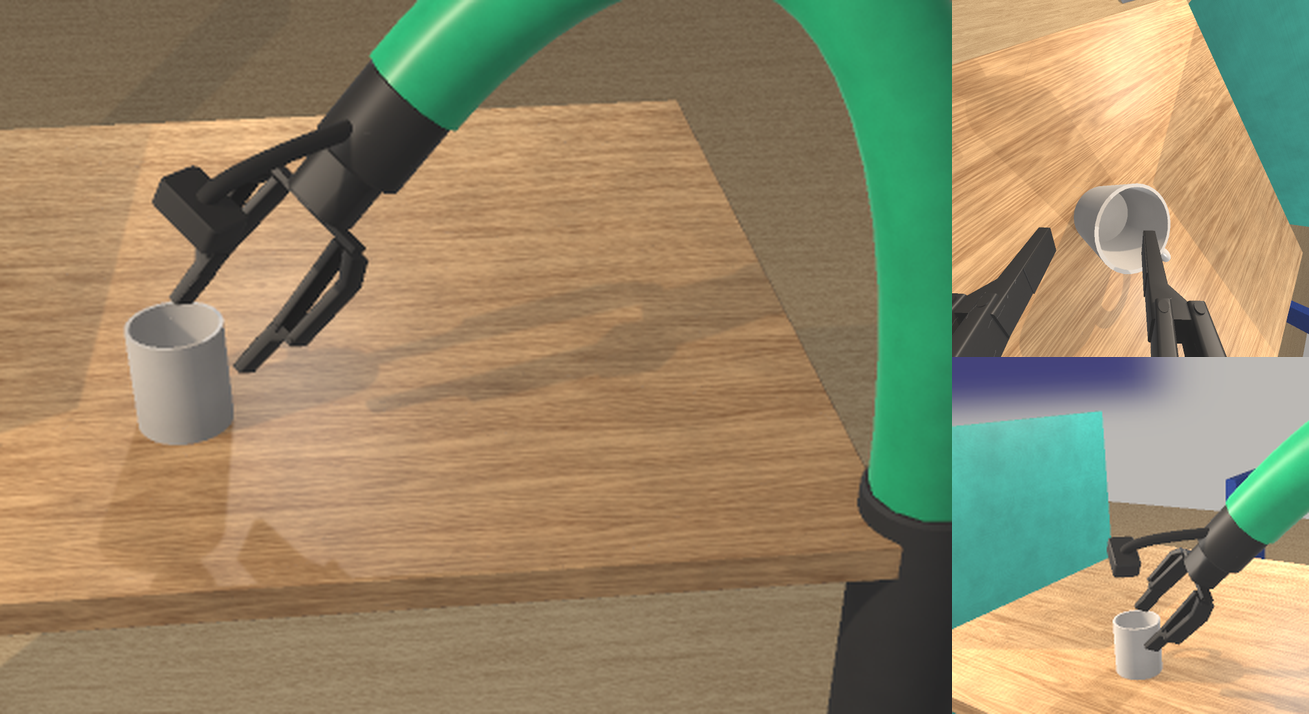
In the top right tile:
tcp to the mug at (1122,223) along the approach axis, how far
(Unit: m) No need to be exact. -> 0.08 m
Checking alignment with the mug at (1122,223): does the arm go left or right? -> right
